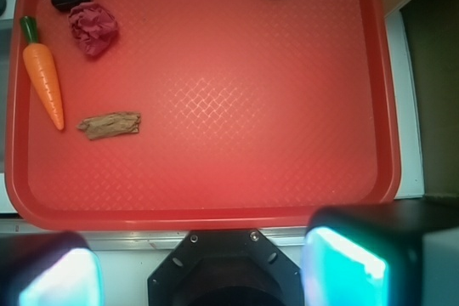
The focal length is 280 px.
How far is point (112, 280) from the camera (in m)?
0.28
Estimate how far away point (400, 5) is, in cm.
26.9
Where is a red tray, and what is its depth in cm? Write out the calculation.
Pixel: (260, 89)
Opposite edges: (9, 93), (392, 87)
Apparent size = √((392 - 9)² + (93 - 87)²) = 383 px
True size ≈ 39.6 cm
Depth = focal length × true size / apparent size = 280 × 39.6 / 383 = 29.0 cm
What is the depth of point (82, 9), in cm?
26.6
